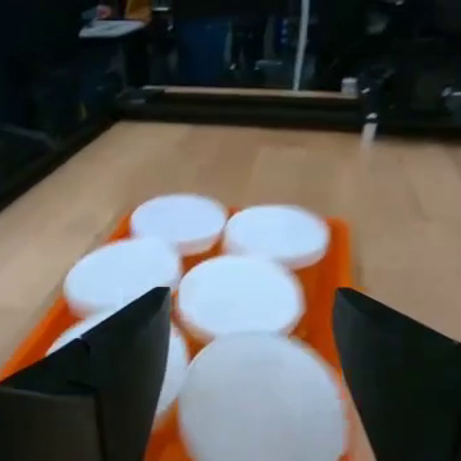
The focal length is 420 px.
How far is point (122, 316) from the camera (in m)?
0.084
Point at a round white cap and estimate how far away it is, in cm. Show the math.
Location: (259, 397)
Opposite edges: (179, 397), (339, 397)
Span in the image = 339 - 179 = 160 px
Actual span ≈ 4.6 cm
Distance from the camera = focal length × actual span / span in the image = 420 × 4.6 / 160 = 12.1 cm
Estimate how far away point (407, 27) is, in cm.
41.8
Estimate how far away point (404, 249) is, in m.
0.283
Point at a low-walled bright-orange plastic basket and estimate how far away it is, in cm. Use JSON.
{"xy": [54, 320], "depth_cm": 16.3}
